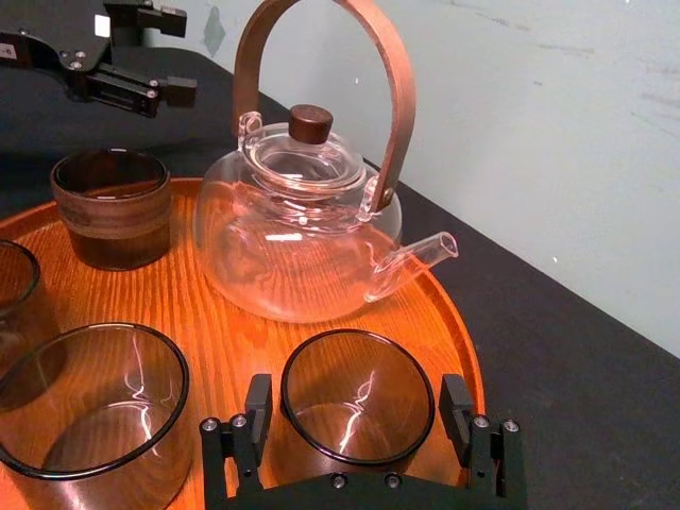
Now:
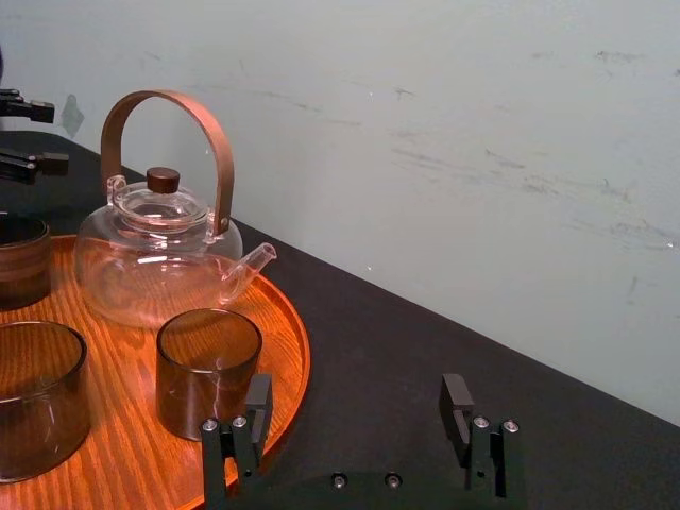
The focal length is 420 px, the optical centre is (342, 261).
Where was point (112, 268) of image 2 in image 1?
[235, 240]
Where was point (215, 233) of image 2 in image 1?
[373, 208]
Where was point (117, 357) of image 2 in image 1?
[233, 357]
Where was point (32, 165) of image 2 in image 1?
[153, 93]
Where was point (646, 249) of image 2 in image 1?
out of view
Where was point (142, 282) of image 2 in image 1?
[271, 264]
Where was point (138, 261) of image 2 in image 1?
[266, 238]
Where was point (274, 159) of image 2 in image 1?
[444, 97]
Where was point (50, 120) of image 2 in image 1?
[181, 33]
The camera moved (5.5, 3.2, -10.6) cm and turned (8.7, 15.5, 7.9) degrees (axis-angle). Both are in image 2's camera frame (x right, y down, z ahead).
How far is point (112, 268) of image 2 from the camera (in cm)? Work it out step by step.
Same point in image 1: (235, 240)
Lens distortion: small
Corrected for the turn = (235, 240) rotated by (-8.7, -15.5, -7.9) degrees = (103, 331)
Shift in y = 331 - 268 = 63 px
Pixels from centre = 331 - 261 = 70 px
Depth = (focal length × move down - pixels from centre × move ahead) / shift = (420 × 3.2 - 70 × (-10.6)) / 63 = (1344 - (-742)) / 63 = 2086 / 63 = 33.1 cm
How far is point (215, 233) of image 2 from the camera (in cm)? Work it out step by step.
Same point in image 1: (373, 208)
Lens distortion: small
Corrected for the turn = (373, 208) rotated by (-8.7, -15.5, -7.9) degrees = (255, 276)
Shift in y = 276 - 233 = 43 px
Pixels from centre = 276 - 261 = 15 px
Depth = (focal length × move down - pixels from centre × move ahead) / shift = (420 × 3.2 - 15 × (-10.6)) / 43 = (1344 - (-159)) / 43 = 1503 / 43 = 35.0 cm
